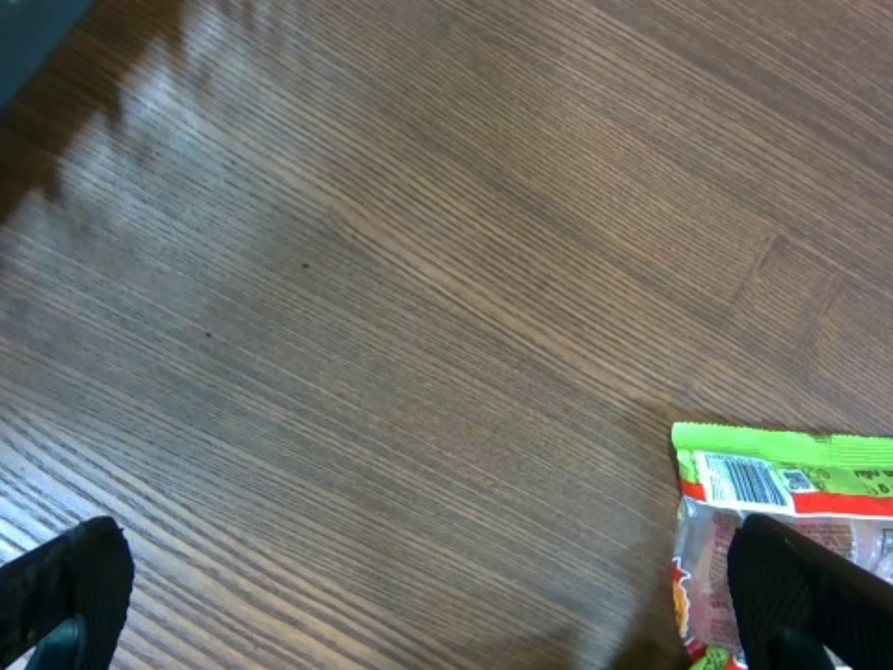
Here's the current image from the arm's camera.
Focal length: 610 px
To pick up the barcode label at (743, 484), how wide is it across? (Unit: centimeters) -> around 2.1 cm
